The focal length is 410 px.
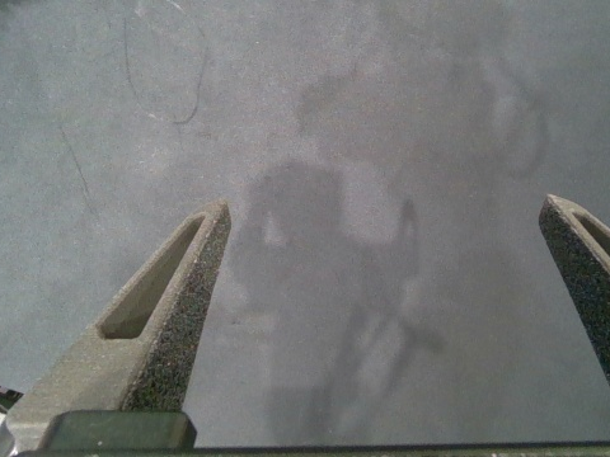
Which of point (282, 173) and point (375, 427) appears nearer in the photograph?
point (282, 173)

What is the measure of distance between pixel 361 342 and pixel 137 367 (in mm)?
248

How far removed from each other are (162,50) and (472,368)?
31.5 centimetres

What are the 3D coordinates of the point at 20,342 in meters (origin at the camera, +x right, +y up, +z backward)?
(-0.191, -0.077, -0.302)

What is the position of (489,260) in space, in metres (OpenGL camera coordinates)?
(0.139, -0.024, -0.295)

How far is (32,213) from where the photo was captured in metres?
0.287

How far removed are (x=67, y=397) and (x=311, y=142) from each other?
231 mm

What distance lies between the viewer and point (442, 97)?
0.277 meters

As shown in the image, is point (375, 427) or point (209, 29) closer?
point (209, 29)

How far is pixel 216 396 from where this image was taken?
31.0cm

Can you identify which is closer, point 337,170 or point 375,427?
point 337,170

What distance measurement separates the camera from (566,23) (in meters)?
0.268

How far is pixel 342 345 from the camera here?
11.98 inches

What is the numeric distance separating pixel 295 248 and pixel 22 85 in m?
0.196

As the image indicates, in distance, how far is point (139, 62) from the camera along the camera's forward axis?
0.272 m

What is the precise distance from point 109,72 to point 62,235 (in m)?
0.110

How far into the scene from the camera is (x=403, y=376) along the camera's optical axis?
1.012 feet

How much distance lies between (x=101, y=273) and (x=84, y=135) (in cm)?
9.1

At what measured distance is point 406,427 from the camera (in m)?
0.315

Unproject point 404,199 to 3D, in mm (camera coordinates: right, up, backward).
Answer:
(71, 20, -288)

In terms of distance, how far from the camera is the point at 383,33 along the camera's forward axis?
0.270m
